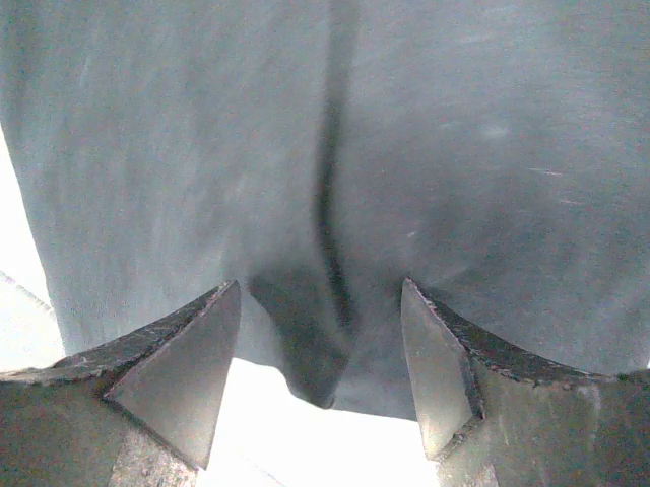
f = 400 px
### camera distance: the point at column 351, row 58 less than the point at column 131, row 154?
Yep

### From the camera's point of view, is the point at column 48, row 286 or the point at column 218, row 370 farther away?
The point at column 48, row 286 is the farther one.

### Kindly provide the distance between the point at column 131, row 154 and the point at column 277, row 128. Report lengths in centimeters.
My estimate is 6.1 centimeters.

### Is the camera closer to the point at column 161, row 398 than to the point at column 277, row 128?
Yep

